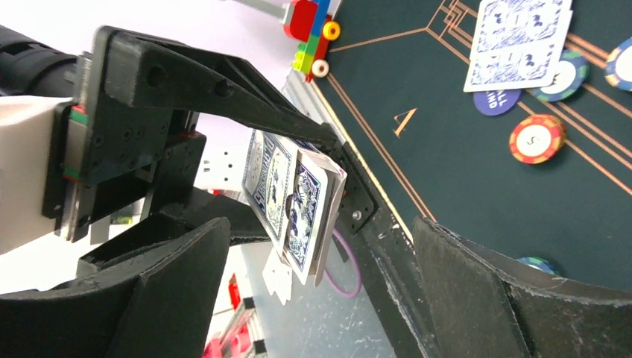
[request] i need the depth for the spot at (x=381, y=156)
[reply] About 46.1 cm.
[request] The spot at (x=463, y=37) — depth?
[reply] The depth is 35.7 cm.
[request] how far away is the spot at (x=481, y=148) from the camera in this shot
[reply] Estimated at 33.4 cm.
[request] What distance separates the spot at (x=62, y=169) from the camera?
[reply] Estimated at 12.6 cm.
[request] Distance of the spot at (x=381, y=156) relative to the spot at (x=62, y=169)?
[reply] About 38.5 cm.
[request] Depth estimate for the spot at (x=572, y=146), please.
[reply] The spot at (x=572, y=146) sits about 26.7 cm away.
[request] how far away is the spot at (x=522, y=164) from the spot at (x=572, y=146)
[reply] approx 4.2 cm
